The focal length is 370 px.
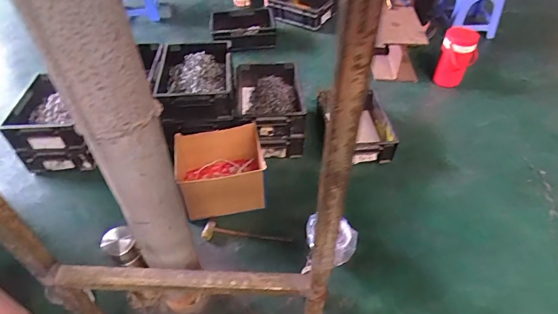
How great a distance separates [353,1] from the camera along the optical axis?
27.8 cm

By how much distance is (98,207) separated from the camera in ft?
4.229

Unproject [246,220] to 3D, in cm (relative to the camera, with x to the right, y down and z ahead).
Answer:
(-10.5, 20.6, 122.0)

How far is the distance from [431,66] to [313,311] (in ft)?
5.504

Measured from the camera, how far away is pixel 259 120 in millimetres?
1266

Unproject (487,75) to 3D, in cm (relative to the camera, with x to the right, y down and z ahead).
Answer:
(104.2, -40.4, 186.5)

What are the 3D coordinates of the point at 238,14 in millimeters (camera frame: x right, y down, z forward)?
(-227, -796, 2088)

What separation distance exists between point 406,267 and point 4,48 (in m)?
2.267

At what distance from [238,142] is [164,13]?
125.8 centimetres

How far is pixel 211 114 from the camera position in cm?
127.0

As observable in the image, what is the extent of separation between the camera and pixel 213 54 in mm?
1377

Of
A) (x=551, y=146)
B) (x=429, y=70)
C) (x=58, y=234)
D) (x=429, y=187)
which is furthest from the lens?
(x=429, y=70)

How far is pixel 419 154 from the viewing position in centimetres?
156.7

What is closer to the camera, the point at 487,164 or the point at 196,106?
the point at 196,106

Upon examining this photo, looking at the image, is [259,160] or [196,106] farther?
[259,160]

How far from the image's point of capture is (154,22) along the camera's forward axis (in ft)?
7.073

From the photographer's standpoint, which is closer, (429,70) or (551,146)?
(551,146)

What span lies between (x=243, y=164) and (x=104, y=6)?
3.174 ft

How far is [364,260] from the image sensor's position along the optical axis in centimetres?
113.0

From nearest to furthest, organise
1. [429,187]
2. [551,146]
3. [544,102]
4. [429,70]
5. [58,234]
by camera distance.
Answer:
[58,234], [429,187], [551,146], [544,102], [429,70]

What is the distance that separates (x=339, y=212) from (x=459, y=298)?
79.8 cm

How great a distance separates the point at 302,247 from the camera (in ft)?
3.713

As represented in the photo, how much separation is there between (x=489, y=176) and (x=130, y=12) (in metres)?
2.026
